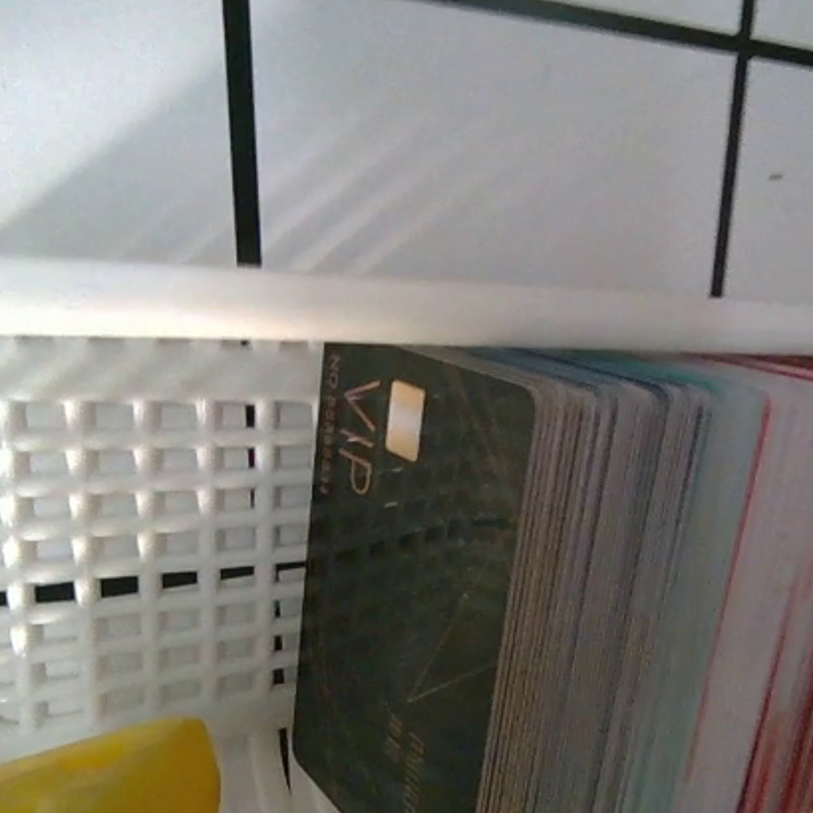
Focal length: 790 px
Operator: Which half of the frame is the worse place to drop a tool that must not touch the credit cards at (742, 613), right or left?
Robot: Right.
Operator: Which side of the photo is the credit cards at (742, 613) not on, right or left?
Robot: Left.
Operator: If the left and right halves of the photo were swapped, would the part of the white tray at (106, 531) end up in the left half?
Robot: No.
